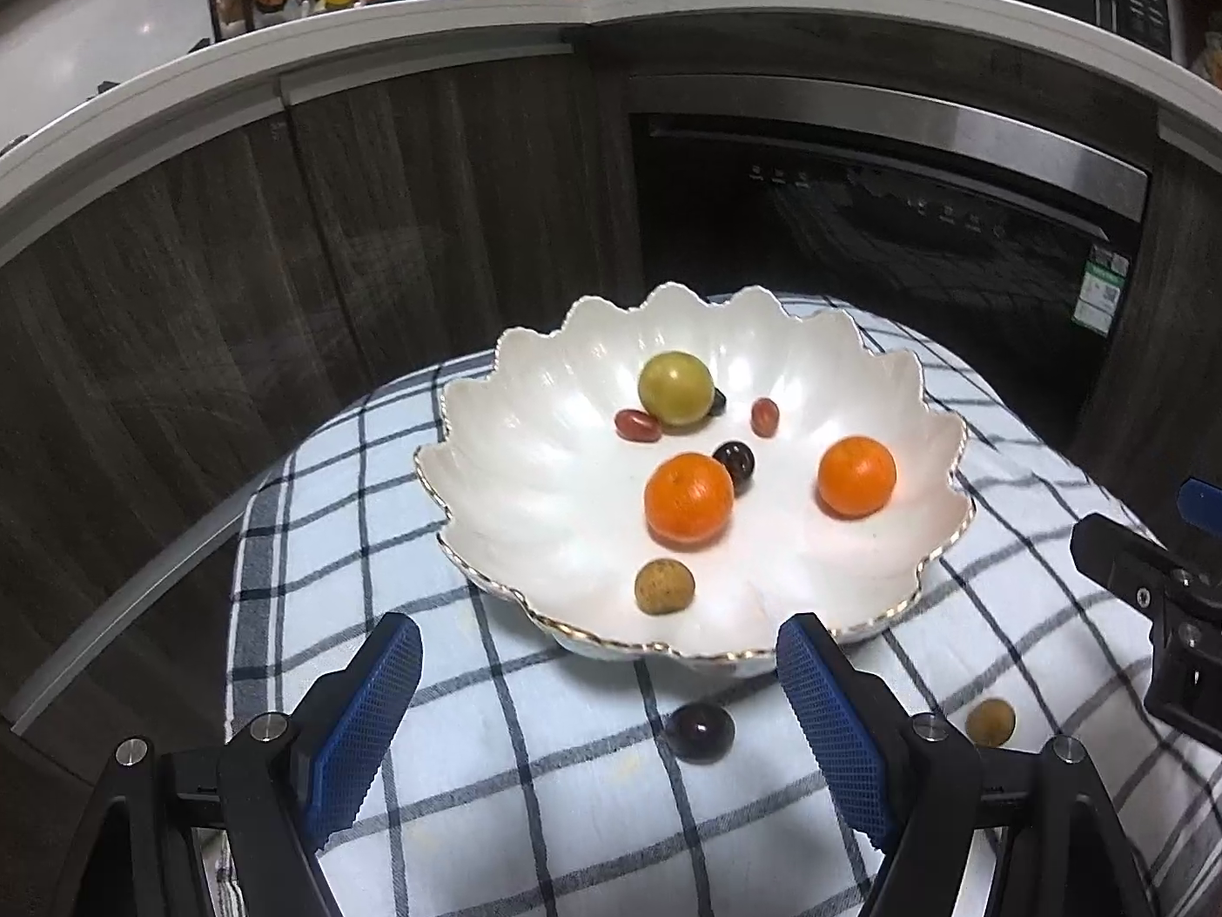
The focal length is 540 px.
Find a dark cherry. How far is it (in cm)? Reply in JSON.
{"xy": [699, 731], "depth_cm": 19.0}
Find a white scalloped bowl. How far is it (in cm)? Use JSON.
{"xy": [517, 494], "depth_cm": 29.9}
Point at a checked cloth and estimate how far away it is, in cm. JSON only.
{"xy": [562, 842], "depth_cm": 17.6}
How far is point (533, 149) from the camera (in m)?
0.529
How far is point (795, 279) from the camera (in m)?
0.565
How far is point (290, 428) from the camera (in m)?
0.456
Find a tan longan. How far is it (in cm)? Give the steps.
Pixel: (663, 585)
Edges: (634, 587), (694, 587)
Size in the image = 694 − 634 = 60 px
True size ≈ 2.8 cm
Distance = focal length × true size ÷ size in the image = 540 × 2.8 ÷ 60 = 25.2 cm
